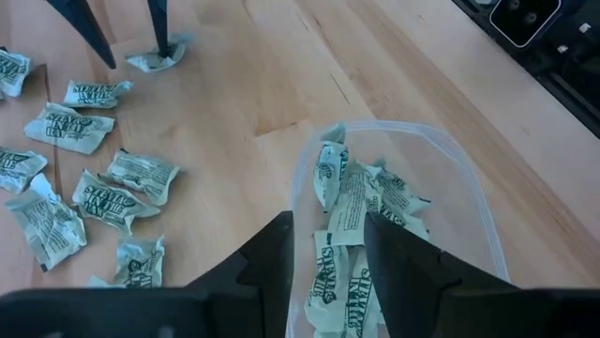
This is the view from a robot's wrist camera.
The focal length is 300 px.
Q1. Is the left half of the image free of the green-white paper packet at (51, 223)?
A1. No

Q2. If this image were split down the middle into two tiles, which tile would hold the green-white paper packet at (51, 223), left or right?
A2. Left

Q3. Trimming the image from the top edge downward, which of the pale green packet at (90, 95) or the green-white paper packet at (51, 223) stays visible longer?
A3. The green-white paper packet

